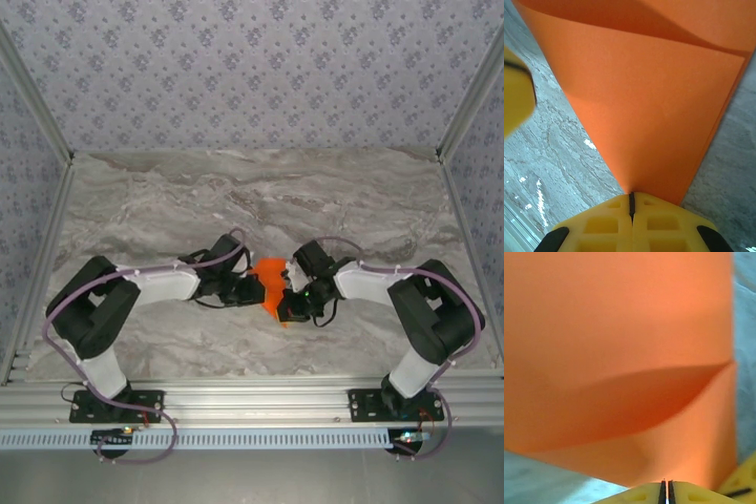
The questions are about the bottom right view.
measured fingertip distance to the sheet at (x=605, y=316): 5.9 centimetres.
